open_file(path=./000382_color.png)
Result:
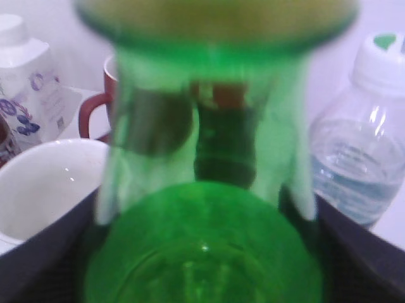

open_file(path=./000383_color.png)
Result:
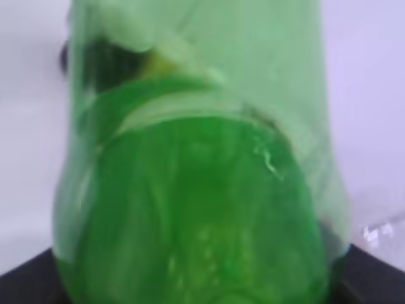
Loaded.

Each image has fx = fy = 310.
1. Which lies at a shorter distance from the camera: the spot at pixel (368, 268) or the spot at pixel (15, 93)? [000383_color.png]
The spot at pixel (368, 268).
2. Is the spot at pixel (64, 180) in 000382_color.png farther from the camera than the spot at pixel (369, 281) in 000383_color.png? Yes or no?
Yes.
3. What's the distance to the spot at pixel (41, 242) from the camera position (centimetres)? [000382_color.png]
7.9 cm.
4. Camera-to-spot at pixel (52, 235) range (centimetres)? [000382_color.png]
8.2 cm.
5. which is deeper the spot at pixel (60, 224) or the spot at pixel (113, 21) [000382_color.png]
The spot at pixel (113, 21).
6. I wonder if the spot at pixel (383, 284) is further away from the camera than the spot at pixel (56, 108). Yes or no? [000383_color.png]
No.
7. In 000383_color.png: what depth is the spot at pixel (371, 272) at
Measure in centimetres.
6.5 cm.
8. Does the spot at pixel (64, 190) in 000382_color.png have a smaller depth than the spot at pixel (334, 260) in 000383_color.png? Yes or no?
No.
